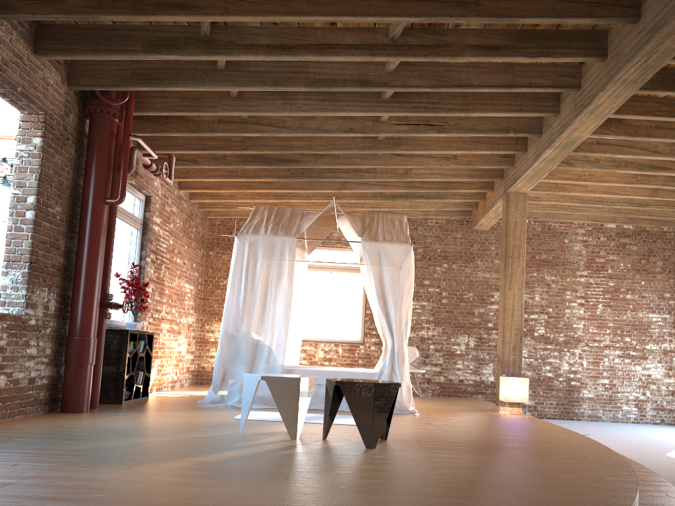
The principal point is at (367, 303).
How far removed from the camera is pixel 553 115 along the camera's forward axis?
6.27 metres

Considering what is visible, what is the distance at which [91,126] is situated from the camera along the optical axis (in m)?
5.79

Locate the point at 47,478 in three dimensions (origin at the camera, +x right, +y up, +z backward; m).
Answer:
(-1.57, -0.87, -2.88)

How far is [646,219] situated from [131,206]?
9007mm

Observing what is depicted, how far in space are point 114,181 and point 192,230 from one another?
3746 mm

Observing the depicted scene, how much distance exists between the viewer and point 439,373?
10.7m

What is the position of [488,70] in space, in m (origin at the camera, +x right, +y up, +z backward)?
(1.17, 2.26, -5.64)

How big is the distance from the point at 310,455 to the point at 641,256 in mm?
9185

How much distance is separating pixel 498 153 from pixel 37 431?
637cm

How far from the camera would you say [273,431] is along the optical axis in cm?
499

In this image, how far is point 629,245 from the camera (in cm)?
1097

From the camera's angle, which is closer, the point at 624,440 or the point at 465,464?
the point at 465,464

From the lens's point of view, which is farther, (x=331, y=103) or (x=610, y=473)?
(x=331, y=103)

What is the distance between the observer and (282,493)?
281cm

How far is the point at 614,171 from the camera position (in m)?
8.04

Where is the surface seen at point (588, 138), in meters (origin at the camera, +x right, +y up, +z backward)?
(2.83, 2.11, -7.42)

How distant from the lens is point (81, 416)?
535 cm

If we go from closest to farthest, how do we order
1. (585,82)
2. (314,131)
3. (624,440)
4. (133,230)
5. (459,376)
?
(585,82) → (314,131) → (133,230) → (624,440) → (459,376)

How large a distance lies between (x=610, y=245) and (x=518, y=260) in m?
3.70

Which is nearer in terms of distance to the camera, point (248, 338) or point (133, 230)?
point (248, 338)

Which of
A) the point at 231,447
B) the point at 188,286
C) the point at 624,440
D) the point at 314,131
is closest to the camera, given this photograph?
the point at 231,447

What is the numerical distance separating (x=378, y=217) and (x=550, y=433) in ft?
12.3

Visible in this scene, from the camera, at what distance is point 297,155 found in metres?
7.92
